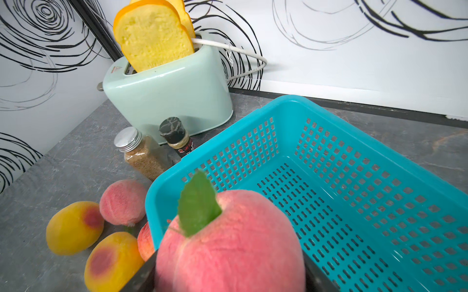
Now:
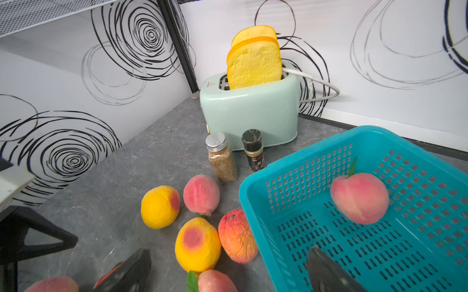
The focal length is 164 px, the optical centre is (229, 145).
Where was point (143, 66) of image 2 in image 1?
[46, 55]
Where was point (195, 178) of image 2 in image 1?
[109, 188]
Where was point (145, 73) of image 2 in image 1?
[52, 64]
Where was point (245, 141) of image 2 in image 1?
[161, 133]
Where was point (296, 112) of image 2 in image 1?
[226, 89]
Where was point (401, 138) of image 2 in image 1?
[316, 105]
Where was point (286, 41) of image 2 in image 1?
[208, 7]
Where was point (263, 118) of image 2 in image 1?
[186, 102]
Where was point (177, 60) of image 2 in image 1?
[96, 42]
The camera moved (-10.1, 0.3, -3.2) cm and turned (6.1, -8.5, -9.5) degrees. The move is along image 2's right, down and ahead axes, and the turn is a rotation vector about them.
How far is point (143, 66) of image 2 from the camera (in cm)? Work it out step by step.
Same point in image 1: (46, 55)
Lens distortion: small, but non-square pixels can throw off triangulation
Depth: about 63.7 cm
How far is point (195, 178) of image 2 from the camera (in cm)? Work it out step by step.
Same point in image 1: (109, 188)
Lens distortion: small
Corrected for the turn = (109, 188) rotated by (-6.1, 8.5, 9.5) degrees = (134, 185)
Shift in x = 134 - 195 = -61 px
Pixels from centre = 134 - 229 = -95 px
Depth = (focal length * move right - pixels from centre * move ahead) / shift = (164 * (-10.1) - (-95) * (-3.2)) / (-61) = (-1656.4 - 304) / (-61) = -1960.4 / (-61) = 32.1 cm
